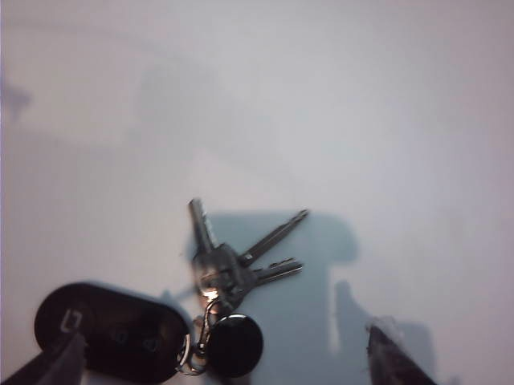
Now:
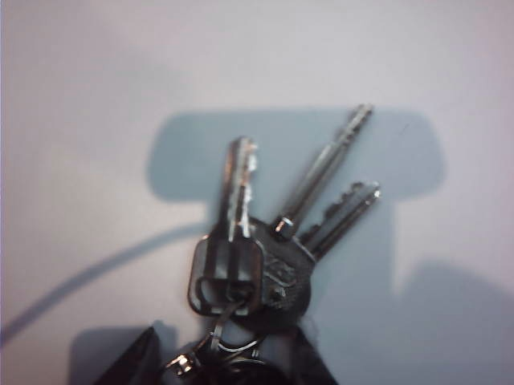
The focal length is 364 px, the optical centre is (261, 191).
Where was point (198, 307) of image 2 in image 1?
moved
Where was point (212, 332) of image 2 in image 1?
on the gripper
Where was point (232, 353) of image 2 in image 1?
on the gripper
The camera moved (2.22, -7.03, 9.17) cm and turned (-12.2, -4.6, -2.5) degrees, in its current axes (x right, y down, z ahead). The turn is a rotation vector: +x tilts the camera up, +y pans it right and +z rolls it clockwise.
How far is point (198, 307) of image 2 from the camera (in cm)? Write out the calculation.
In image 1: it moved, so can't triangulate
Depth ≈ 9.9 cm
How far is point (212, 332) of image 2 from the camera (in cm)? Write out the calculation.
In image 1: it moves with the camera, so can't triangulate
Depth ≈ 9.2 cm
